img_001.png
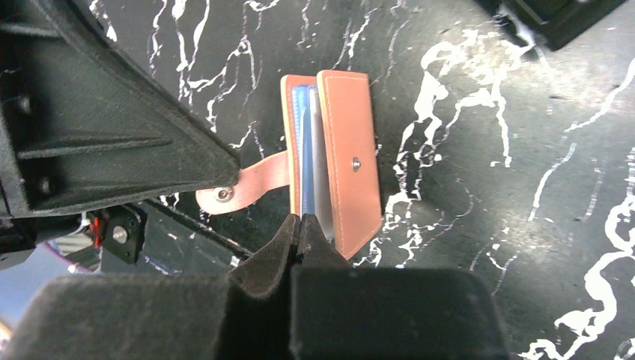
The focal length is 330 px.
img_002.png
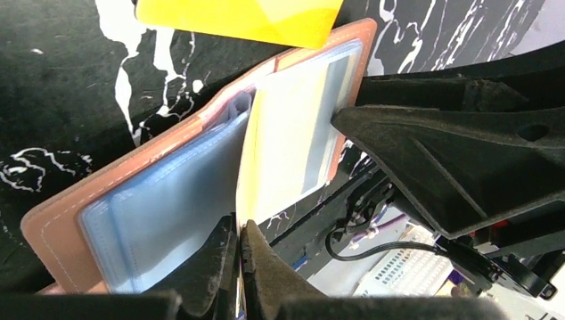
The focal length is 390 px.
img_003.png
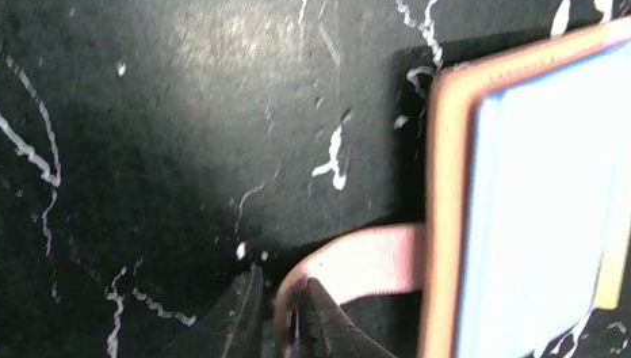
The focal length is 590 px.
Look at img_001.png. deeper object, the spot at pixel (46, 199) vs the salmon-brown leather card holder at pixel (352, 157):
The salmon-brown leather card holder at pixel (352, 157)
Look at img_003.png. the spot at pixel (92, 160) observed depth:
11.8 cm
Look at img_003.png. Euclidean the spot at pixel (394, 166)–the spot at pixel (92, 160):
7.4 cm
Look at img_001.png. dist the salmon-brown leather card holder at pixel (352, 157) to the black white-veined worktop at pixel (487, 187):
9.7 cm
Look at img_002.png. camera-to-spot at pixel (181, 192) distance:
12.7 cm
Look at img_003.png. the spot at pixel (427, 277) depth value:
15.9 cm
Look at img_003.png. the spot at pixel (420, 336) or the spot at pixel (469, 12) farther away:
The spot at pixel (420, 336)
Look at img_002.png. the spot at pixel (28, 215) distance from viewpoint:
9.3 cm
